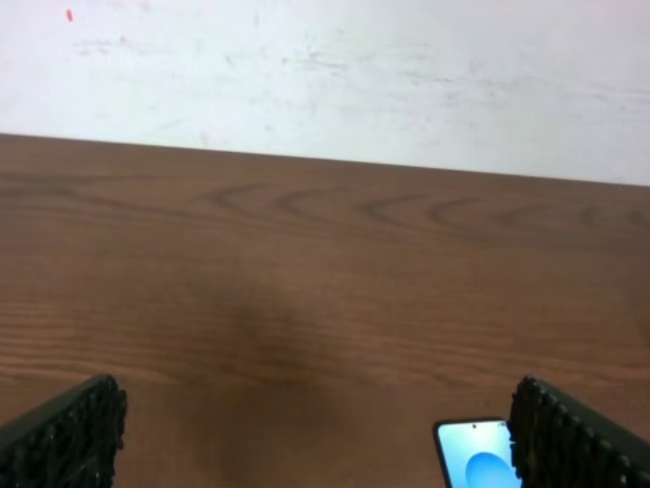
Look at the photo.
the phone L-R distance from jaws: 5.3 inches to the right
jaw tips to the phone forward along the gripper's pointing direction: 7.9 inches
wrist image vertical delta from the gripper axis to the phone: 10.0 inches down
